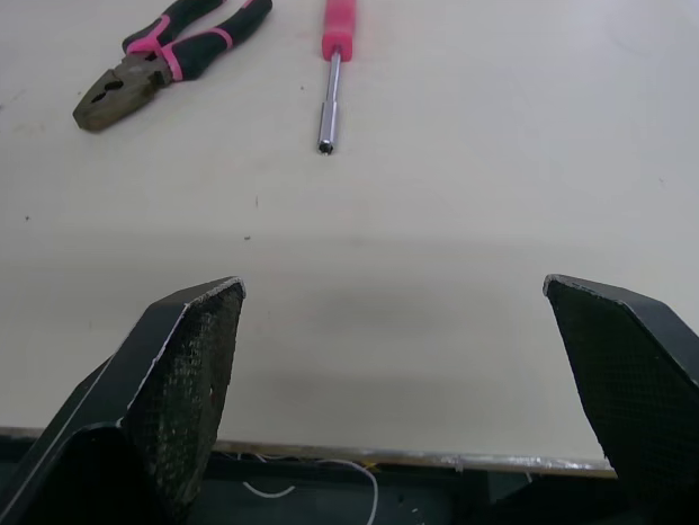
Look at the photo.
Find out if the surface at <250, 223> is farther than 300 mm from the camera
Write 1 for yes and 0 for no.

0

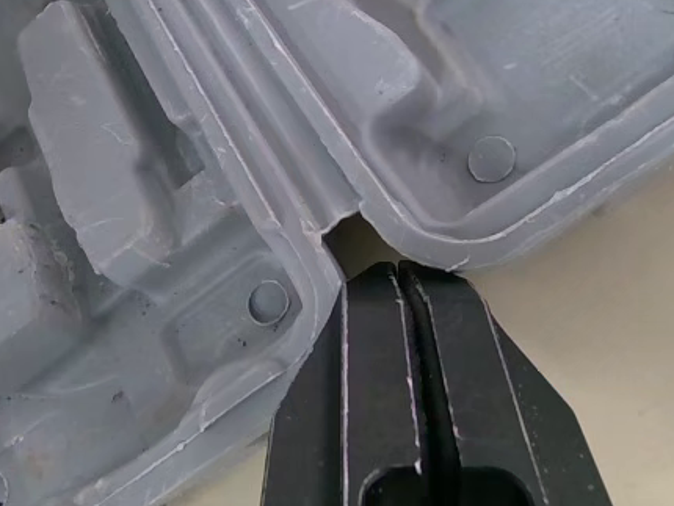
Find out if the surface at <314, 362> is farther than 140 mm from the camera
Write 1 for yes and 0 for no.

0

